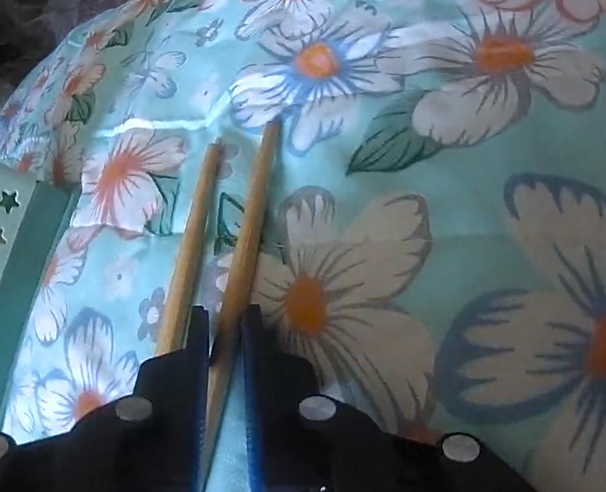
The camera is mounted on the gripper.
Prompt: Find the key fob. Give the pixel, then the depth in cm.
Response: not in view

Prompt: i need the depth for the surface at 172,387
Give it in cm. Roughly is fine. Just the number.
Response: 9

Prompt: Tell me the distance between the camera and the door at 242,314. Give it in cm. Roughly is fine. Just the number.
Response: can't see any door

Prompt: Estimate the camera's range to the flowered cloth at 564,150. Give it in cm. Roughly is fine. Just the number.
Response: 9

